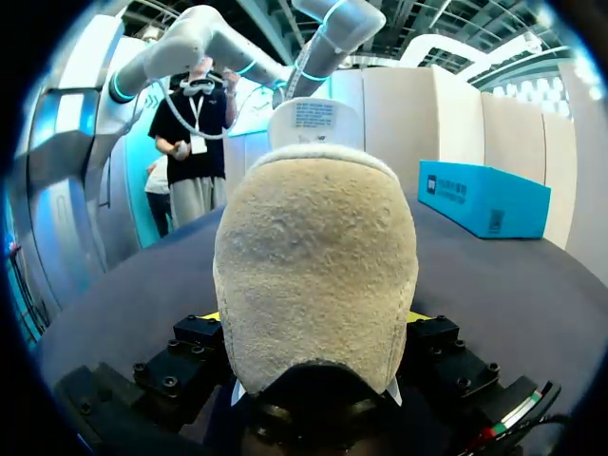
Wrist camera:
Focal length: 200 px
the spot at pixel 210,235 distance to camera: 33.7 cm
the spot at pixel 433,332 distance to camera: 6.7 cm
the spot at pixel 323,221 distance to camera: 5.5 cm
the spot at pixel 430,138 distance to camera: 134.6 cm
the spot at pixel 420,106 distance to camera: 129.6 cm
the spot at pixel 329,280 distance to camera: 5.6 cm
